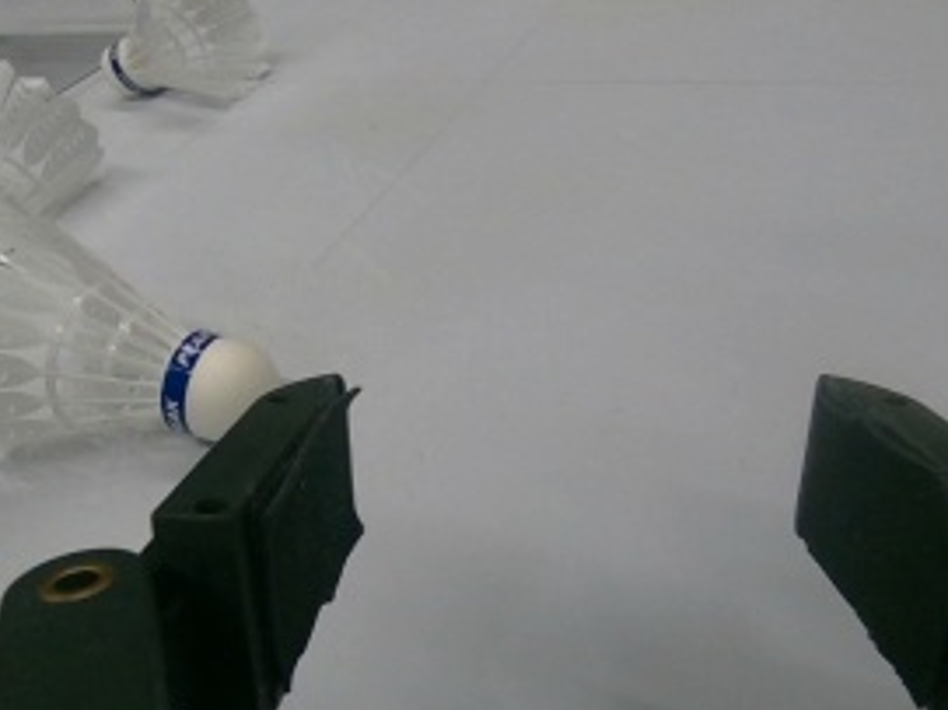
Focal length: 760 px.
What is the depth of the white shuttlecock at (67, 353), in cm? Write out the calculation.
Real size ≈ 4.7 cm
Endpoints: (12, 444), (114, 277)
Apparent size = √((114 - 12)² + (444 - 277)²) = 196 px
Distance = focal length × real size / apparent size = 760 × 4.7 / 196 = 18.2 cm
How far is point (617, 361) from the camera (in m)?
0.19
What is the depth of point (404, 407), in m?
0.19
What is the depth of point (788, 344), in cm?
18.4
